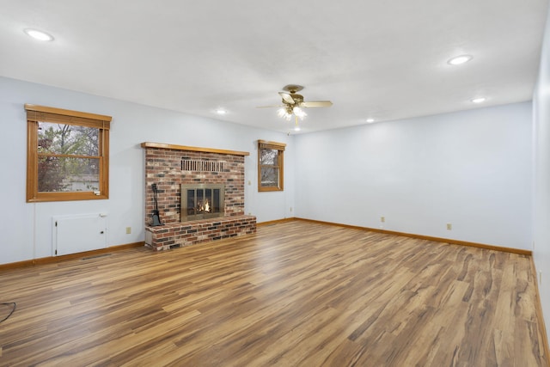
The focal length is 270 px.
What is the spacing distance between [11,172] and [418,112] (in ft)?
21.4

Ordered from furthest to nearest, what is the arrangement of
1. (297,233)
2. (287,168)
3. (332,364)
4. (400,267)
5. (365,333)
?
(287,168)
(297,233)
(400,267)
(365,333)
(332,364)

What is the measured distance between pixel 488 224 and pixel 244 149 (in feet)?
16.6

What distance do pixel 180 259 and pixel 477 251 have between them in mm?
4880

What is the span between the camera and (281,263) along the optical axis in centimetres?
380

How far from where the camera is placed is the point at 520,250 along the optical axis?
4371mm

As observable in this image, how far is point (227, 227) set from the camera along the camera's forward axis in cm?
544

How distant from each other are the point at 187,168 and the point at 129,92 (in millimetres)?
1722

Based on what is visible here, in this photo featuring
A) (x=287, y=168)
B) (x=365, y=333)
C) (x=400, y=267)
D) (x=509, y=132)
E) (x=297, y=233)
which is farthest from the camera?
(x=287, y=168)

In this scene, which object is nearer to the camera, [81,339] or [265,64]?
[81,339]

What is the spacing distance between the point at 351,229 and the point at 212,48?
513 cm

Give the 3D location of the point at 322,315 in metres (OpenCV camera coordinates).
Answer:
(0.43, 1.18, 2.38)

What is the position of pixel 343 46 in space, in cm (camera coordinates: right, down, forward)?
(67, -133, 260)

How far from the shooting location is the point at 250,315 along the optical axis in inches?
93.4

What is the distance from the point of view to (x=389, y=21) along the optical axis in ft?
7.11

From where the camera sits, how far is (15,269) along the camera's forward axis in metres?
3.54

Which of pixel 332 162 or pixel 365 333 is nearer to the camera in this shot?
pixel 365 333

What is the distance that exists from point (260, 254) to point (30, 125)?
147 inches

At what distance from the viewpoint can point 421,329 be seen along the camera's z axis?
217 cm

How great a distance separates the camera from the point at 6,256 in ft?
11.5

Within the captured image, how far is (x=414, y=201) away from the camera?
5.53 m

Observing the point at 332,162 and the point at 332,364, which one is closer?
the point at 332,364

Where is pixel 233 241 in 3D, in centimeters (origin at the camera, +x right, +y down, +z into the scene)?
(-80, 112, 509)
